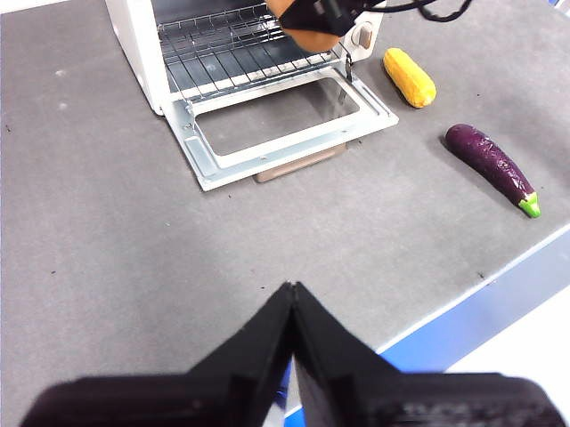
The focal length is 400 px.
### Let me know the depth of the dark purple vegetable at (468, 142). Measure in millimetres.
573

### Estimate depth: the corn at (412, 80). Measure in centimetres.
62.2

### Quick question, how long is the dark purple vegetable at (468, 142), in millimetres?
153

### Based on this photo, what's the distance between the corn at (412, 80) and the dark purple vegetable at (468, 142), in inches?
5.2

